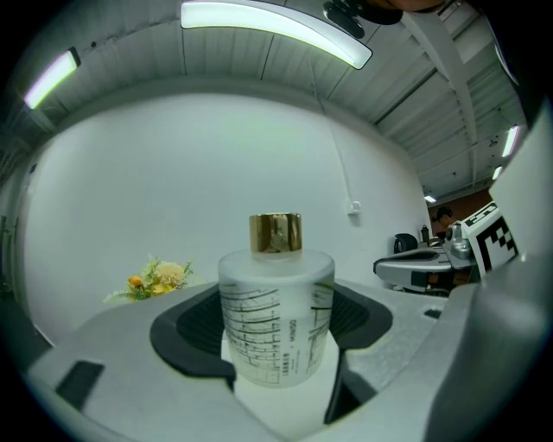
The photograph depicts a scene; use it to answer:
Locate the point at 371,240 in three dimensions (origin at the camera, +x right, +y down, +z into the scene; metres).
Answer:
(0.628, 0.142, 0.751)

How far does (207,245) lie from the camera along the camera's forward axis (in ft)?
1.622

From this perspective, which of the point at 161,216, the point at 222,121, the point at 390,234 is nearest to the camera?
the point at 161,216

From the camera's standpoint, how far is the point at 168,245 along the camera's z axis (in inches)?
17.53

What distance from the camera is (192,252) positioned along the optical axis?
470 millimetres

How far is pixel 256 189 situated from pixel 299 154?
0.371 m

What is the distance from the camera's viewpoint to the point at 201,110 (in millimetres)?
629

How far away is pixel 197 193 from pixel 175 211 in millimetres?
122

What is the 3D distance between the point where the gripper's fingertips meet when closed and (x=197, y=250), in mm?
501

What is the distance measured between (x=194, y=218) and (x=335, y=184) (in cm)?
79.4

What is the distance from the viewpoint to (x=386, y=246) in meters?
0.793

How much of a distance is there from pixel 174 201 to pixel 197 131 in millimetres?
431

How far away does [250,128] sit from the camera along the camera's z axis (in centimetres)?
68.8

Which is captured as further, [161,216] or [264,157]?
[264,157]

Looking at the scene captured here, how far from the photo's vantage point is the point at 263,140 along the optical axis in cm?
69.1

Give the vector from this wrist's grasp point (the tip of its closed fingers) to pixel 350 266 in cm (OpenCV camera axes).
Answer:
(41.1, 21.5, 54.9)

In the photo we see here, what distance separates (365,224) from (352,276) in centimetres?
34.8

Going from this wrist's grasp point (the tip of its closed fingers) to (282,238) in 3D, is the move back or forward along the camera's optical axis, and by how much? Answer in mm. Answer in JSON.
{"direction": "back", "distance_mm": 51}

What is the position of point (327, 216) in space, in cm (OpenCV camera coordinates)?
(27.6, -1.6, 68.6)

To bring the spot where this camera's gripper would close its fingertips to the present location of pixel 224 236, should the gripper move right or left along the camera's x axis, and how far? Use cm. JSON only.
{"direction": "left", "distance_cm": 22.7}

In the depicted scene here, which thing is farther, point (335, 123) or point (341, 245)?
point (335, 123)

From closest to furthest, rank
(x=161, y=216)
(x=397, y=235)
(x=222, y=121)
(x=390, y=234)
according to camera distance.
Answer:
(x=161, y=216) → (x=222, y=121) → (x=397, y=235) → (x=390, y=234)

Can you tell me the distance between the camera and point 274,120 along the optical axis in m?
0.758

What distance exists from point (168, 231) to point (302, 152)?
82.8 centimetres

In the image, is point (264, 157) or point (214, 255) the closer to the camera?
point (214, 255)

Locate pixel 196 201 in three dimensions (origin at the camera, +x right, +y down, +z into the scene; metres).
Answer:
(-0.351, -0.078, 0.519)

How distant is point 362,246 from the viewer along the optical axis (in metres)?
0.716
